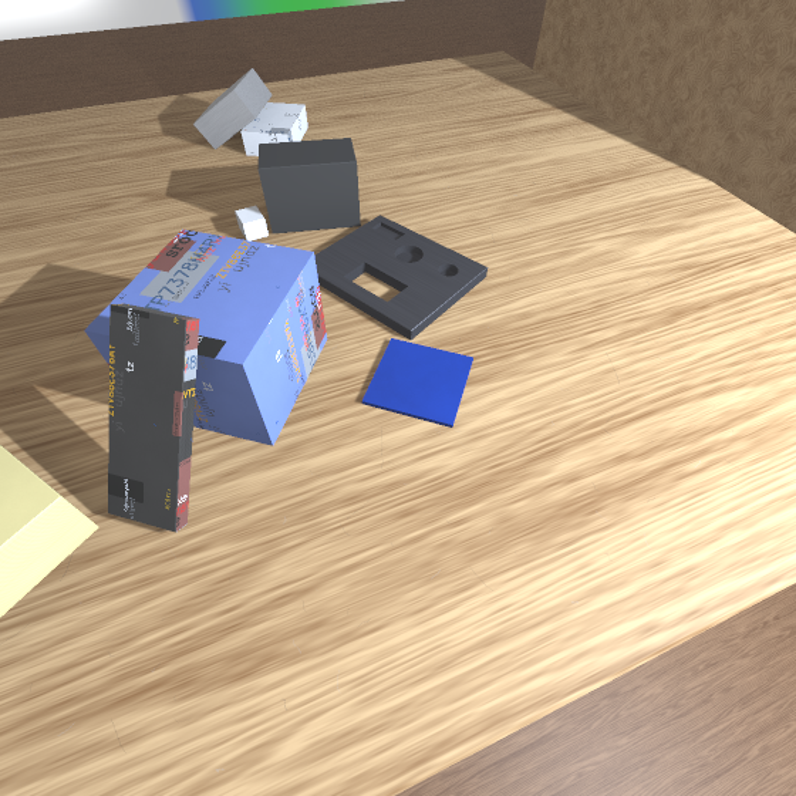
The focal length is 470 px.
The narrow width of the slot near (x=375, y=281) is 27 millimeters.
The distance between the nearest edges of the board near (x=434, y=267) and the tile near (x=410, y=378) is 5 millimeters.
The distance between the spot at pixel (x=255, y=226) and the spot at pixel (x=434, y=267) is 180 millimeters.
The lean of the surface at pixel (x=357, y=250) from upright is 90°.
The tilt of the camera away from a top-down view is 38°.
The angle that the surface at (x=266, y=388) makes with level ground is 90°.
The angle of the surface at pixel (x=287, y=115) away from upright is 89°.
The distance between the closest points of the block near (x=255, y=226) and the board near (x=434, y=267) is 69 millimeters.
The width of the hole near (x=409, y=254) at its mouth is 26 millimeters.
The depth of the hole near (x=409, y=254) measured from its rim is 7 millimeters.
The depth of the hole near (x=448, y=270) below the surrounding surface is 7 millimeters.
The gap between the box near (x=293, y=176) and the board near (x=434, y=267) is 12 millimeters.
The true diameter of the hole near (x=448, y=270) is 18 millimeters.
